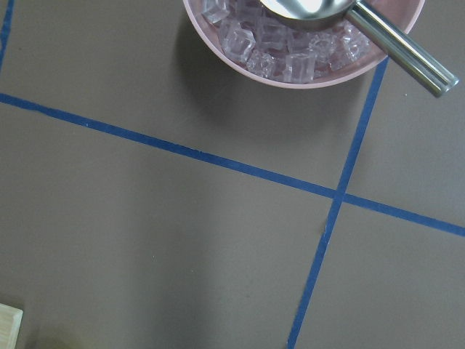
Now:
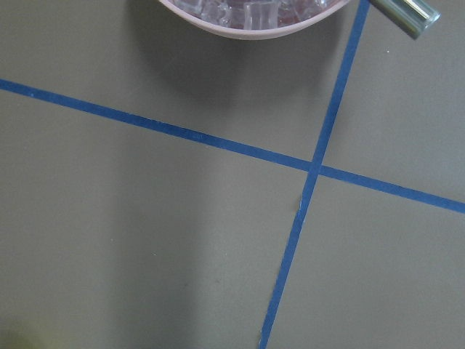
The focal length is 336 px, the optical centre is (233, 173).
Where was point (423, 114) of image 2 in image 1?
[436, 150]
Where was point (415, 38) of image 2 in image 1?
[437, 96]
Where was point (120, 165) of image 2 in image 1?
[163, 189]
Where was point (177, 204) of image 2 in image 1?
[214, 225]
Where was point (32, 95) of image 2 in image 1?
[87, 125]
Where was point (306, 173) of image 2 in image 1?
[331, 200]
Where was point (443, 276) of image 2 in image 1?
[453, 296]
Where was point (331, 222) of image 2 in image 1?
[353, 245]
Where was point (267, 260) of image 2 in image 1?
[294, 278]
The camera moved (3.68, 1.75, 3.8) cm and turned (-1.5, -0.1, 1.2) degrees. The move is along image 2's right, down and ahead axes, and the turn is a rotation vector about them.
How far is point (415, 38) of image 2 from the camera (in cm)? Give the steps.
Same point in image 1: (437, 96)
Lens distortion: small
Without the rotation = (437, 96) rotated by (1.5, 0.1, -1.2) degrees = (437, 82)
Shift in y = 82 - 38 = 44 px
Pixels from centre = 82 - 173 = -91 px
Depth = (focal length × move down - pixels from centre × move ahead) / shift = (336 × 1.75 - (-91) × 3.8) / 44 = (588 - (-345.8)) / 44 = 933.8 / 44 = 21.2 cm
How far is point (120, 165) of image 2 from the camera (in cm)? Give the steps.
Same point in image 1: (163, 189)
Lens distortion: small
Without the rotation = (163, 189) rotated by (1.5, 0.1, -1.2) degrees = (164, 182)
Shift in x = 164 - 120 = 44 px
Pixels from centre = 164 - 233 = -69 px
Depth = (focal length × move right - pixels from centre × move ahead) / shift = (336 × 3.68 - (-69) × 3.8) / 44 = (1236.48 - (-262.2)) / 44 = 1498.68 / 44 = 34.1 cm
